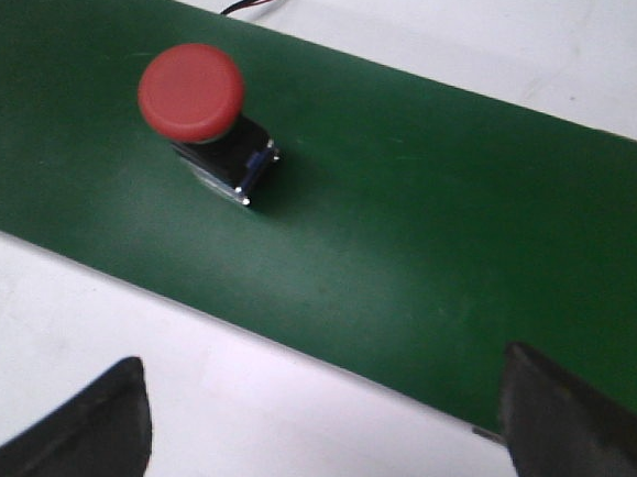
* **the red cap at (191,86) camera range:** 189 millimeters
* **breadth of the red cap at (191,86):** 37 millimeters
